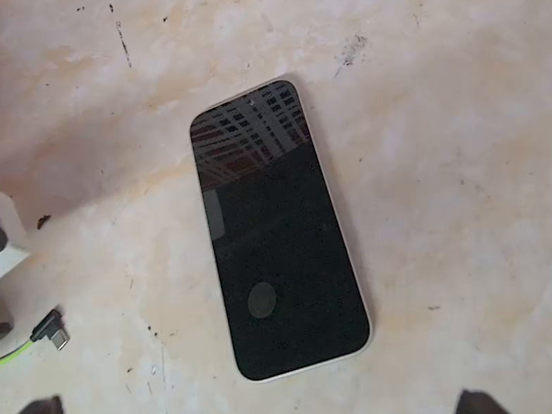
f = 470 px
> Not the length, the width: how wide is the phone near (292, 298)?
That'd be about 3 inches.
